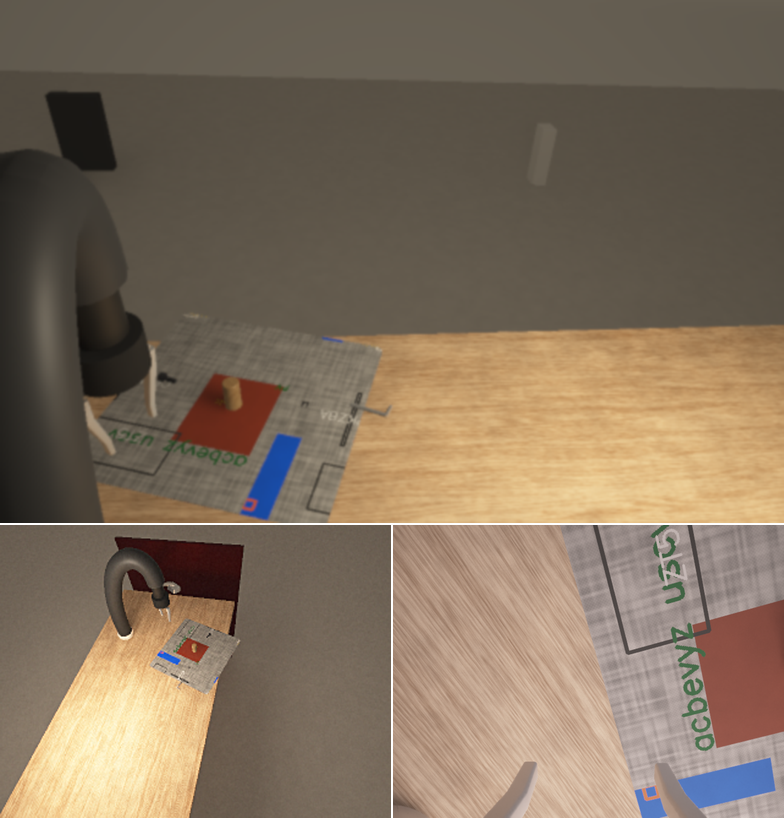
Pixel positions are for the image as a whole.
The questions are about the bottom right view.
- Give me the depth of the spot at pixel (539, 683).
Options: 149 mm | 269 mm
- 269 mm
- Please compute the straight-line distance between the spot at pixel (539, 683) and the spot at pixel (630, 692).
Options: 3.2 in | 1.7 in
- 3.2 in
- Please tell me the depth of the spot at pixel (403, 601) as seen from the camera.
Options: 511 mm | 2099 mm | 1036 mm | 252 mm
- 252 mm
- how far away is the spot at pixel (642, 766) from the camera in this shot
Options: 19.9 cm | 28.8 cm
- 28.8 cm
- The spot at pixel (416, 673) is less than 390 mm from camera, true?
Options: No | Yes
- Yes
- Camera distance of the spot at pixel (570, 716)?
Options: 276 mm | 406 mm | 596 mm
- 276 mm
